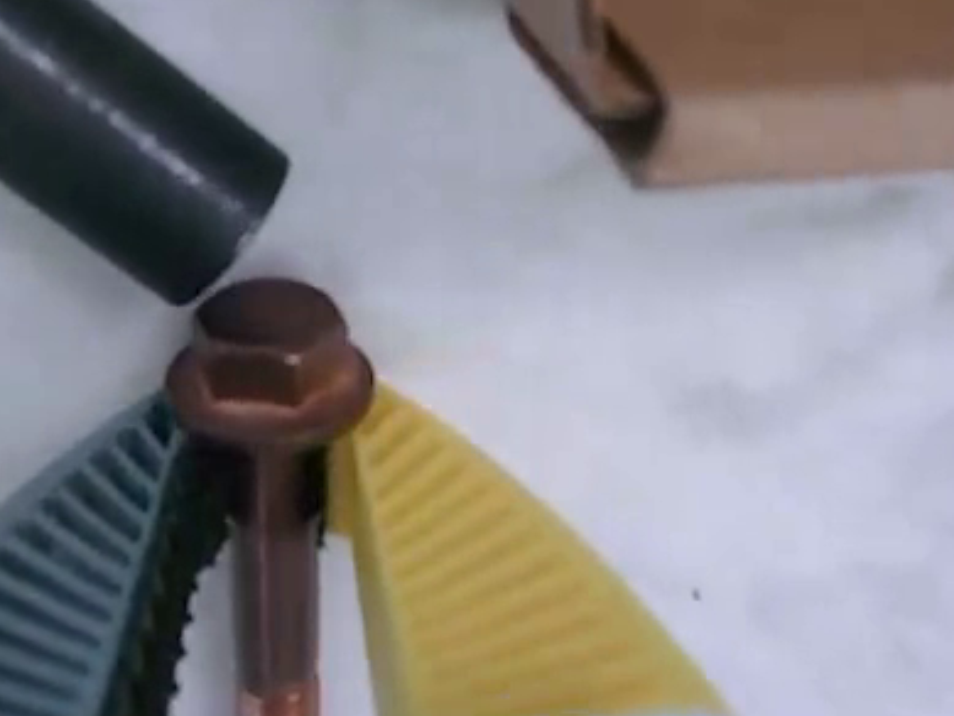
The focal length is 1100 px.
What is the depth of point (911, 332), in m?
0.124
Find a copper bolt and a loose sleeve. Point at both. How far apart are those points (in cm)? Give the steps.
Copper bolt: at (273, 543), depth ≈ 11.7 cm
Loose sleeve: at (72, 111), depth ≈ 10.1 cm
Offset across the image ≈ 4.8 cm
Depth offset = 11.7 − 10.1 = 1.6 cm
Distance = √(offset across the image² + depth offset²) = √(4.8² + 1.6²) = 5.1 cm
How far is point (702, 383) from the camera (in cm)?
12.7
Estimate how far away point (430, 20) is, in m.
0.112
